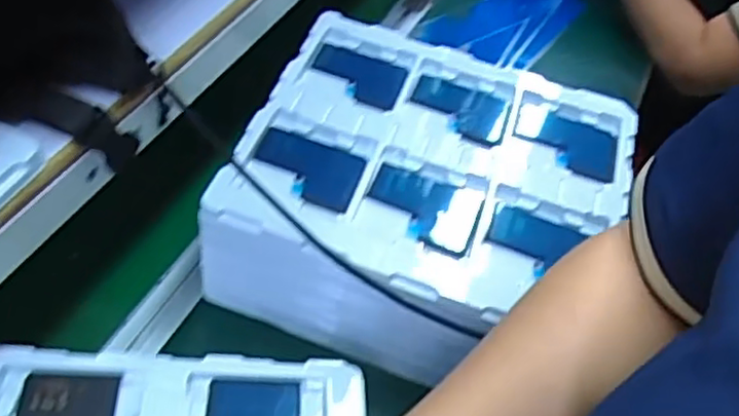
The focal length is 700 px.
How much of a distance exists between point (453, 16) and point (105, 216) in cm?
54.0

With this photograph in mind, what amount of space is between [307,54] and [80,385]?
35.5 cm

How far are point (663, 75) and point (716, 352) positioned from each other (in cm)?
78.9

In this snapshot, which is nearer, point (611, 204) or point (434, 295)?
point (434, 295)

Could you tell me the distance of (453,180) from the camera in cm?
59.0

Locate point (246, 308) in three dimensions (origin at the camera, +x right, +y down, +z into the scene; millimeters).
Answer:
(-109, 88, 615)

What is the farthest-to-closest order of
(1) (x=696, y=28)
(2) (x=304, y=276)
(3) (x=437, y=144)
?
(1) (x=696, y=28) → (3) (x=437, y=144) → (2) (x=304, y=276)

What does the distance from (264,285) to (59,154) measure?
0.700ft

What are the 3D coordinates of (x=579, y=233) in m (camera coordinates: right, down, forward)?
(0.168, 0.020, 0.576)

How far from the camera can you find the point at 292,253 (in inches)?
20.92

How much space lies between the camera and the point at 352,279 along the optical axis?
528 mm

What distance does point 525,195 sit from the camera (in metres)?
0.587

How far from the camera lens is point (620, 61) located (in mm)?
934

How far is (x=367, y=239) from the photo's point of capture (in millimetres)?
540

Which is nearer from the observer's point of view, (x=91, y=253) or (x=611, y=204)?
(x=611, y=204)

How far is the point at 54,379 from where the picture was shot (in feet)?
1.592

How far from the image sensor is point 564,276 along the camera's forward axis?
378 millimetres

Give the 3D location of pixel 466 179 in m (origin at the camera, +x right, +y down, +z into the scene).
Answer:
(0.080, -0.025, 0.592)

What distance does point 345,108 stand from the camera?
0.618 metres

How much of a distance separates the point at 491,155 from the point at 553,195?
0.206 ft

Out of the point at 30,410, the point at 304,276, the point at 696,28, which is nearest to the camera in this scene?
the point at 30,410

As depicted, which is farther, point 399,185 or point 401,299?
point 399,185

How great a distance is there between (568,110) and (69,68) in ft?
1.443
